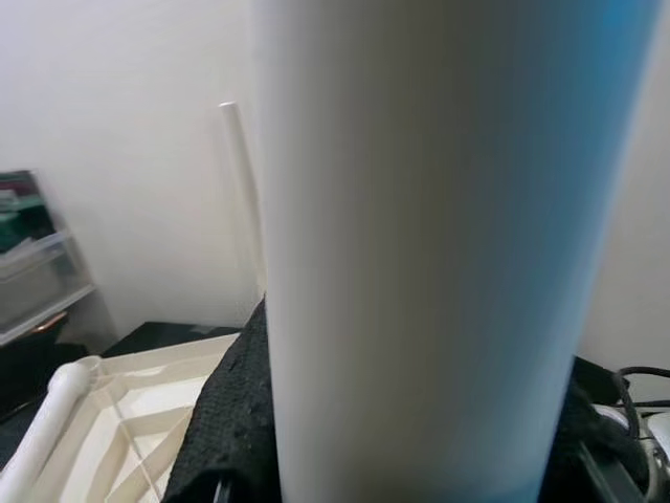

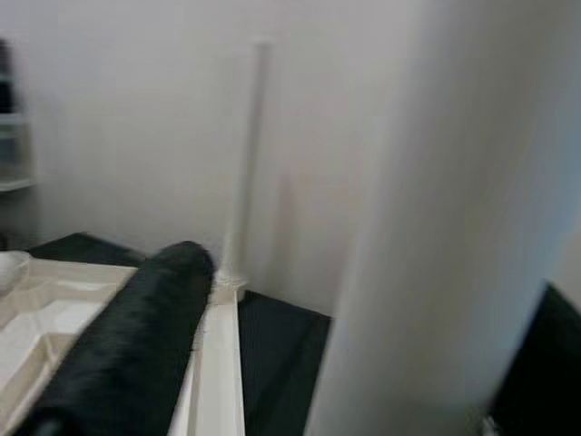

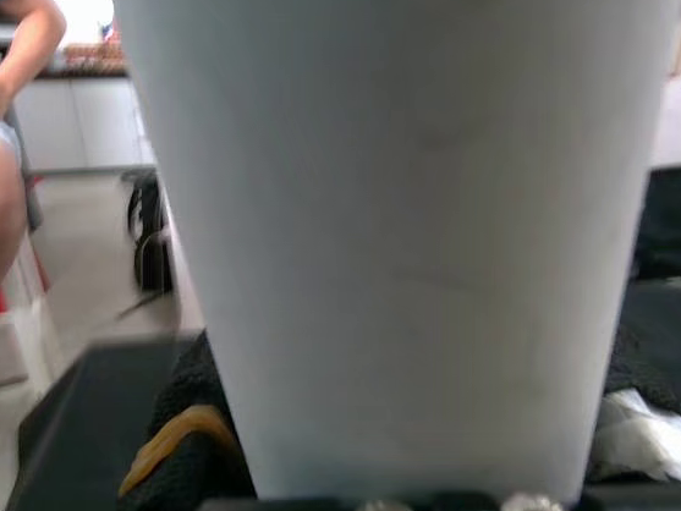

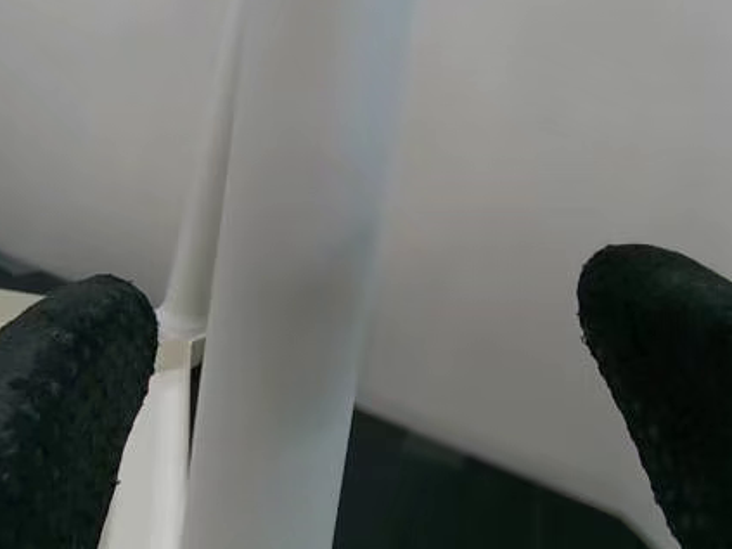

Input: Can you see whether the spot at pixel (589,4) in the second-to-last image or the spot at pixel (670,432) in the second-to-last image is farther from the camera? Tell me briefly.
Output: the spot at pixel (670,432) in the second-to-last image
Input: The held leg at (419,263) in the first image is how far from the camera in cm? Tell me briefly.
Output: 5.2cm.
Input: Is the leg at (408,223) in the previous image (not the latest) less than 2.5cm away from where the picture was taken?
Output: no
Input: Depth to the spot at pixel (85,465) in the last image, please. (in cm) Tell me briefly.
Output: 7.4cm from the camera.
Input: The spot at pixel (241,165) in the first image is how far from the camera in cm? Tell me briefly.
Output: Somewhere near 59.7cm.
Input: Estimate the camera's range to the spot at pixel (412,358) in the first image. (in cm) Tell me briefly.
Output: Depth: 5.7cm.
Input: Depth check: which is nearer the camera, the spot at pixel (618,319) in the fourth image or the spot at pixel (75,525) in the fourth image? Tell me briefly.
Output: The spot at pixel (75,525) in the fourth image, I think.
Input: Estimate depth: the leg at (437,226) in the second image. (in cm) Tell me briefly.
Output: 6.2cm from the camera.
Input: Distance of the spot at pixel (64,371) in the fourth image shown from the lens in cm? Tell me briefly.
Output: 7.1cm, roughly.
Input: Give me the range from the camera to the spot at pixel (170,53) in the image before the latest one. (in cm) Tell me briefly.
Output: 4.8cm, roughly.
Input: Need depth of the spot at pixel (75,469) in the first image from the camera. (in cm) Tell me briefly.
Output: It's about 51.0cm away.
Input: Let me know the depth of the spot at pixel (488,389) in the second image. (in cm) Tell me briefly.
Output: Somewhere near 6.6cm.
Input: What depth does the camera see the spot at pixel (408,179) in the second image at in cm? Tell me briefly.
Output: It's about 6.5cm away.
